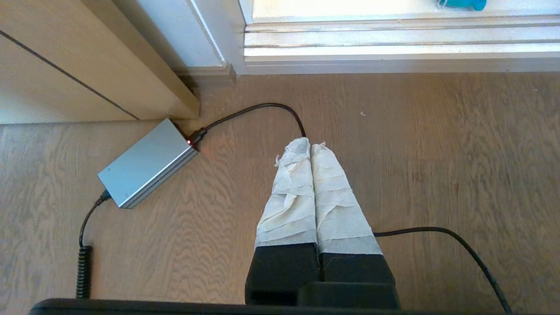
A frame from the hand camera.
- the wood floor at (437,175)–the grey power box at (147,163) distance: 684 millimetres
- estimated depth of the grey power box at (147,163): 676 millimetres
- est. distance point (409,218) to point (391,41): 417 millimetres
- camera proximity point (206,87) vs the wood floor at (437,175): the wood floor at (437,175)
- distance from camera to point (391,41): 676 millimetres
